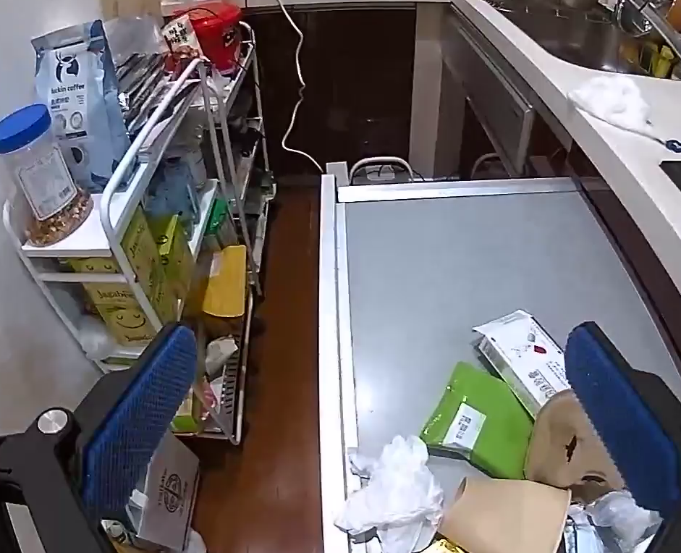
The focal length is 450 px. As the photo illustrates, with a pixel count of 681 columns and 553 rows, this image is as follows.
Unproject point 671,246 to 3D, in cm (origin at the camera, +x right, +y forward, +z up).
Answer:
(33.3, 36.0, 1.8)

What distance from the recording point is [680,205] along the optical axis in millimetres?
376

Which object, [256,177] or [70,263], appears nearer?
[70,263]

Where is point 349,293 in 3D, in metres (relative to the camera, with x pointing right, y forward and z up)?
(0.010, 0.491, -0.019)

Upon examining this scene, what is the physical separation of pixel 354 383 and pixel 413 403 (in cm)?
5.8

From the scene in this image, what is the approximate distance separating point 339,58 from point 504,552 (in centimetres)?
137.9

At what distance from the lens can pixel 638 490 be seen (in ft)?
0.220

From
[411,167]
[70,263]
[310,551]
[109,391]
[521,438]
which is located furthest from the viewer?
[411,167]

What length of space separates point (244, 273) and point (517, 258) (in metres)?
0.651

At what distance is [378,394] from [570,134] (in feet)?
1.537

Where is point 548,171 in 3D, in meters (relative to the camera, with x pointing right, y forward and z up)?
(0.350, 0.675, 0.170)

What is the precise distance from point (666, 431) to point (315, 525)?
1048 mm

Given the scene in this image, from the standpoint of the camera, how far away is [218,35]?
0.981 metres

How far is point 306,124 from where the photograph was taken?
1.488 m

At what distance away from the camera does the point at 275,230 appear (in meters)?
1.592

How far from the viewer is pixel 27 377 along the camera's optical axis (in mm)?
543

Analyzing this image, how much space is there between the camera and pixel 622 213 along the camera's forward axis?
1.525 feet

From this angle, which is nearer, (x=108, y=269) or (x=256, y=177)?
(x=108, y=269)

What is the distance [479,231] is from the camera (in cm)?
54.4

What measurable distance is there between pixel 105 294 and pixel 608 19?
4.664ft

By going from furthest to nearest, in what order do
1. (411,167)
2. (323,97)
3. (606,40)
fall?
(411,167) > (323,97) > (606,40)

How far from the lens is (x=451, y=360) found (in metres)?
0.426

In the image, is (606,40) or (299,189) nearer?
(606,40)
